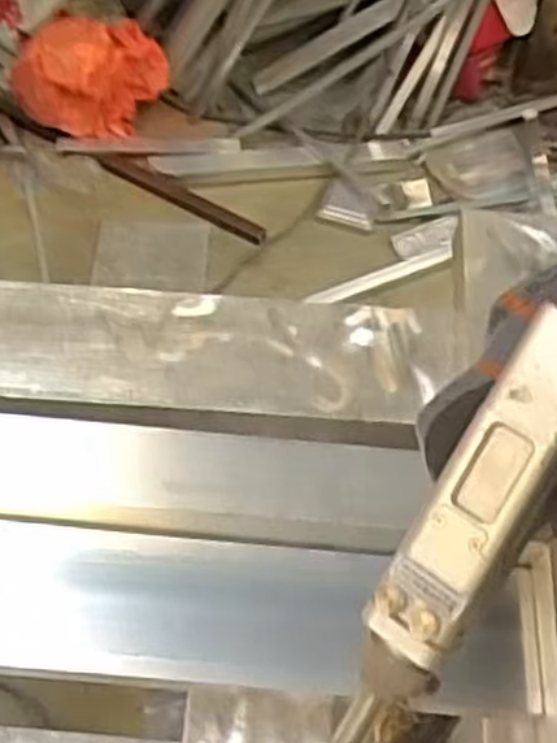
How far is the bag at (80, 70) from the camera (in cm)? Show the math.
Edge pixels: (9, 79), (169, 79)
Physical size ~ 29.1 cm
Apparent size = 169 - 9 = 160 px
Focal length ~ 970 px
Distance from the camera = focal length * physical size / apparent size = 970 * 29.1 / 160 = 176.4 cm
